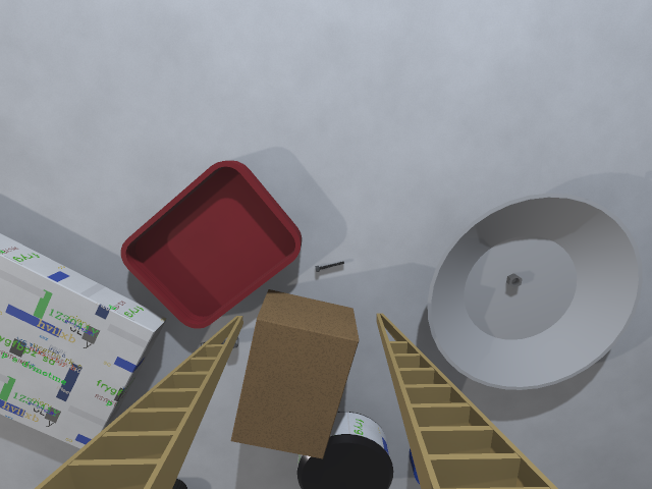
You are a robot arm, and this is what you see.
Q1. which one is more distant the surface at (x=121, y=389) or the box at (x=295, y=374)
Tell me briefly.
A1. The surface at (x=121, y=389), I'd say.

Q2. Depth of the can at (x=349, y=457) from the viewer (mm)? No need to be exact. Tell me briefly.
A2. 288 mm or so.

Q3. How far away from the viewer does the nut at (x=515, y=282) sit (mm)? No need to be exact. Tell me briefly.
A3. 278 mm.

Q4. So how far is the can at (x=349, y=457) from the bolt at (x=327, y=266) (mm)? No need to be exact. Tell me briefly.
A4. About 165 mm, straight-line.

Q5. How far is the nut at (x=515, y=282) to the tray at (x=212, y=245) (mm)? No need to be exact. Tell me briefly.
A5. Around 249 mm, point to point.

